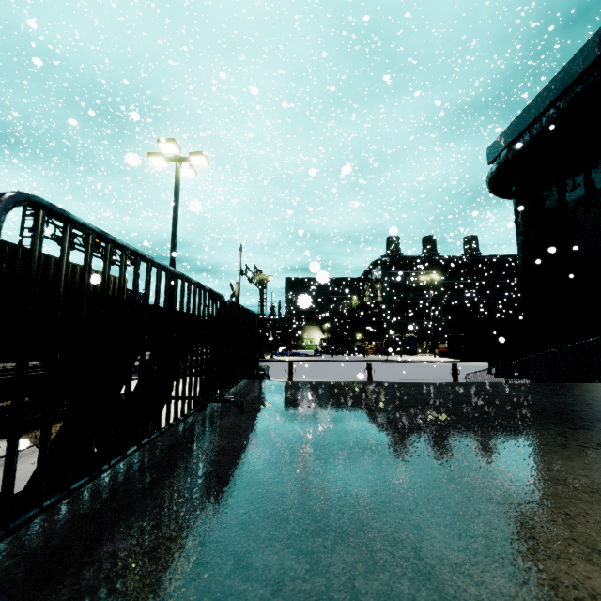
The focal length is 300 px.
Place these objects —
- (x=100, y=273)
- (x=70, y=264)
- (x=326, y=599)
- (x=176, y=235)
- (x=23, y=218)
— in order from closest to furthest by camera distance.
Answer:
(x=326, y=599)
(x=70, y=264)
(x=100, y=273)
(x=176, y=235)
(x=23, y=218)

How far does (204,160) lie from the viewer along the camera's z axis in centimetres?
1288

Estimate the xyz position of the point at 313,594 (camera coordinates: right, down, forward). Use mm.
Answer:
(31, 713, 728)

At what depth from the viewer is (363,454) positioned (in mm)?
1612

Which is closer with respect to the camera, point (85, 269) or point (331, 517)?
point (85, 269)

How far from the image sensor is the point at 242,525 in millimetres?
998

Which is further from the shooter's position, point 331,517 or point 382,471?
point 382,471

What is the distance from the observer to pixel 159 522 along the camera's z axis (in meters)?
1.01

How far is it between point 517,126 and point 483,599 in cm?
1535

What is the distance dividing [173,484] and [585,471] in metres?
1.89

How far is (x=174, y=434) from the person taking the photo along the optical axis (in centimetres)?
195

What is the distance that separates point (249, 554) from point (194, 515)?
0.97 ft

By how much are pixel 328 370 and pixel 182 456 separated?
22.0 m

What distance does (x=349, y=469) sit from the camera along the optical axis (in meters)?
1.44

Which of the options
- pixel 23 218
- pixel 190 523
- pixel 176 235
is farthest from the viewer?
pixel 23 218

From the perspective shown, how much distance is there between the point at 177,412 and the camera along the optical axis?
1646 millimetres

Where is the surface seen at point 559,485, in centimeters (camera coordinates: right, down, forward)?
(111, 79, 129)

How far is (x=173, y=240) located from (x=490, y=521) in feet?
43.5

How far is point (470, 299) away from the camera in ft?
148

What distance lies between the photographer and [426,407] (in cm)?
277

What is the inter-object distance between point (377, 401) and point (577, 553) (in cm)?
216

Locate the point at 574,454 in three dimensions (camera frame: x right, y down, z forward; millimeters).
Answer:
(1481, 836, 1626)
